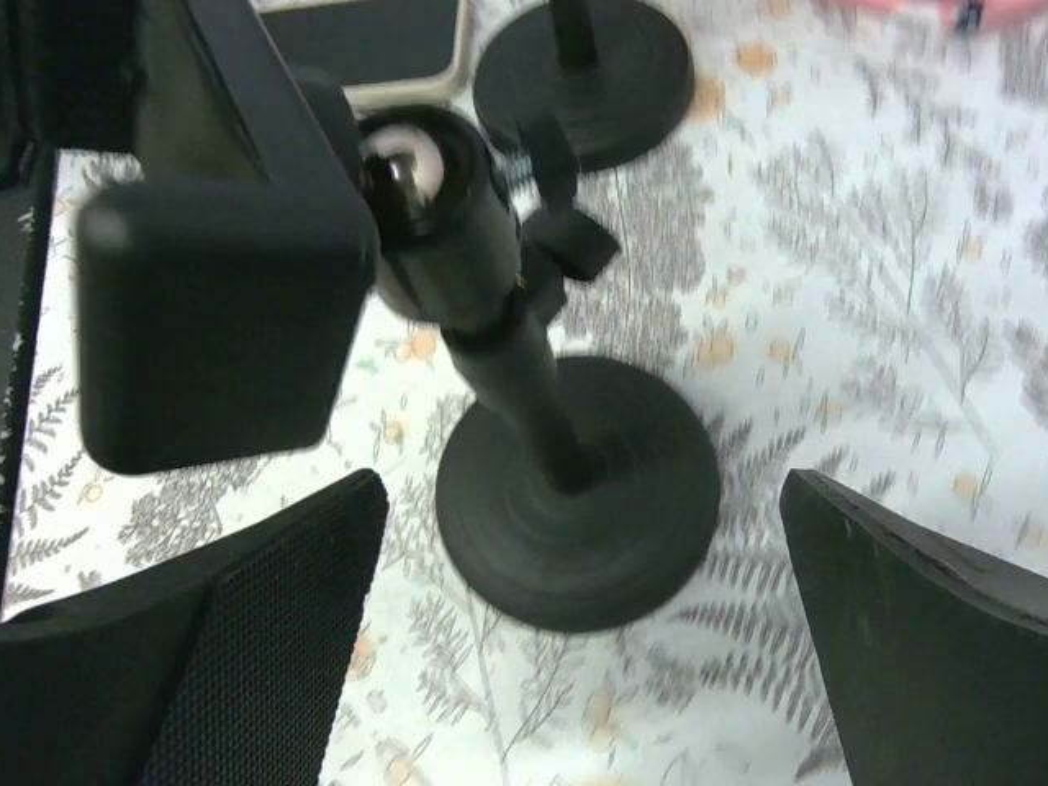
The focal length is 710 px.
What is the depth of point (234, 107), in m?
0.081
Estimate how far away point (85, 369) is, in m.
0.068
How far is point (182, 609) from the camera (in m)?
0.078
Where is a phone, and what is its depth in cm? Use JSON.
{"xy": [385, 45], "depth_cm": 37.8}
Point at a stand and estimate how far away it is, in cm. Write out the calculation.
Location: (588, 61)
Edges: (475, 85), (693, 85)
Size in pixels = 693 - 475 = 218 px
Real size: about 10.9 cm
Distance from the camera = focal length * real size / size in pixels = 710 * 10.9 / 218 = 35.5 cm
